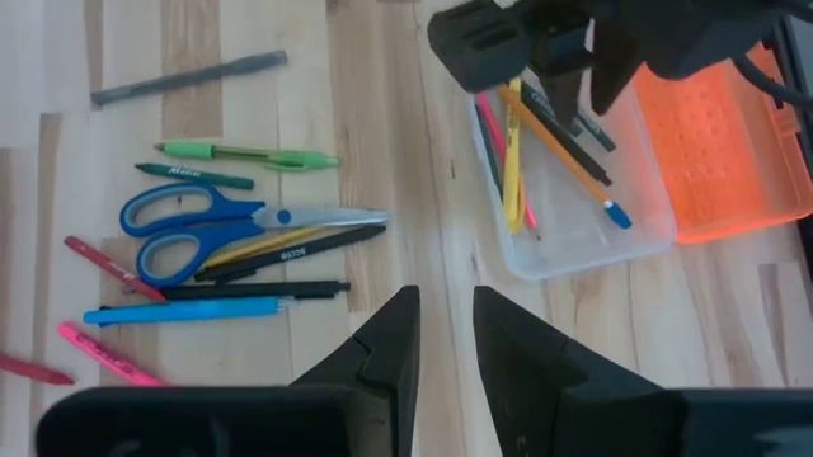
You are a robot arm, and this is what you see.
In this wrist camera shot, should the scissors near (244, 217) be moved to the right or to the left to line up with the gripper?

right

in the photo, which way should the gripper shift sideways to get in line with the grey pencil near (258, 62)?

left

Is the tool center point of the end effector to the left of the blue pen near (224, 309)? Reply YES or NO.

NO

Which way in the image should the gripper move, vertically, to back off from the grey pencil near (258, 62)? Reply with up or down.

down

